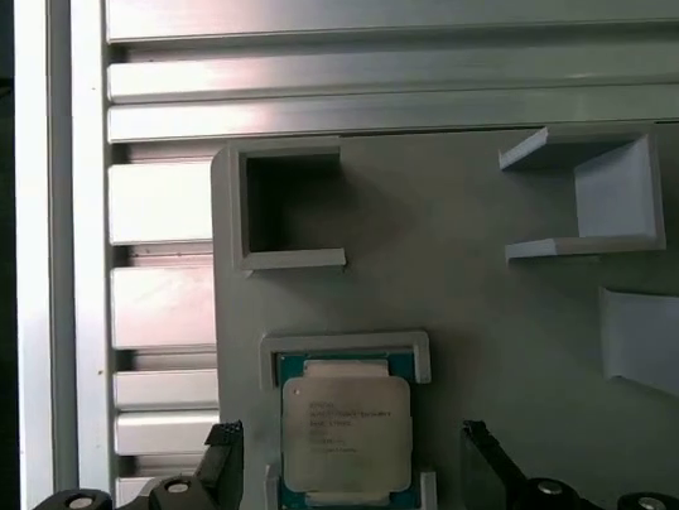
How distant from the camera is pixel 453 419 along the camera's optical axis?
0.184 meters

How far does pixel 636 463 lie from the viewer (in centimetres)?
18.7

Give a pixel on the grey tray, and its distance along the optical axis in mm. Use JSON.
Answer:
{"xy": [487, 274], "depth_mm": 186}

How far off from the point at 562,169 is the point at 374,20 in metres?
0.091

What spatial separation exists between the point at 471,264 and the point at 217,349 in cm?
9.8

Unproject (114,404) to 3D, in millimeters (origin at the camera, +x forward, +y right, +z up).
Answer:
(190, -87, -57)

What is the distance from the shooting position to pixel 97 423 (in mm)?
188

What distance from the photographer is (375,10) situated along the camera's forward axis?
0.634 feet

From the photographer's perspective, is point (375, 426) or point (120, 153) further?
point (120, 153)

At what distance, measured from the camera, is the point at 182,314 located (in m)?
0.190

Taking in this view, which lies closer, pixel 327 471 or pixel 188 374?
pixel 327 471

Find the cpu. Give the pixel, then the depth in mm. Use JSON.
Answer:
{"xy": [347, 434], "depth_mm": 168}

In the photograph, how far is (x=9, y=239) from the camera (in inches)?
40.15

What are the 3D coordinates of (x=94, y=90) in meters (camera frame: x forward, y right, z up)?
(0.190, -0.096, 0.065)

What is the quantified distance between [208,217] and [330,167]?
5.4cm

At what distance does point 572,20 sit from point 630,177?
0.078 m

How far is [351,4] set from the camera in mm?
193

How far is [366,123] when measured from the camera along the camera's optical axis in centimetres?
19.3

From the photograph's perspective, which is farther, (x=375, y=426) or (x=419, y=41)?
(x=419, y=41)
